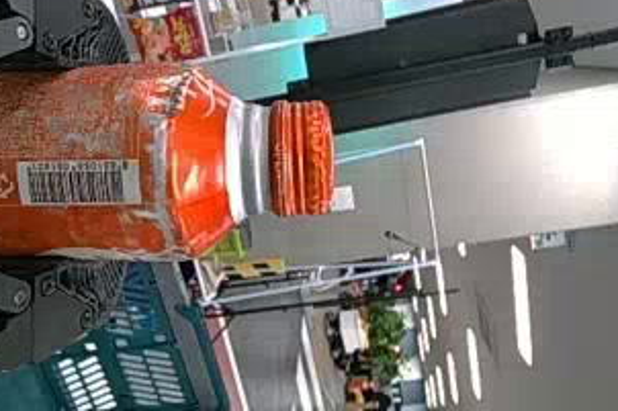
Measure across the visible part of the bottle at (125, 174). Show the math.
Real size ≈ 5.8 cm
Opposite edges: (125, 66), (125, 252)
Size in pixels = 252 - 66 = 186 px
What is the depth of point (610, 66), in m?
2.357
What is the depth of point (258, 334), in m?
4.784
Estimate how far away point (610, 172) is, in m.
2.089
